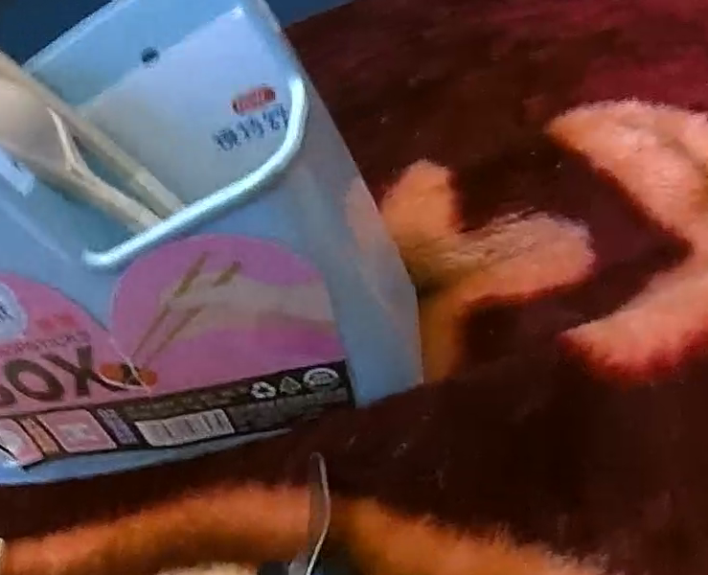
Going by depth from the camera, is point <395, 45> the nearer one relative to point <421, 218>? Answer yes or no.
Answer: No
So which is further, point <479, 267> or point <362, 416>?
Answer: Point <479, 267>
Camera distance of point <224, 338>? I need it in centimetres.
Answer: 13.2 centimetres
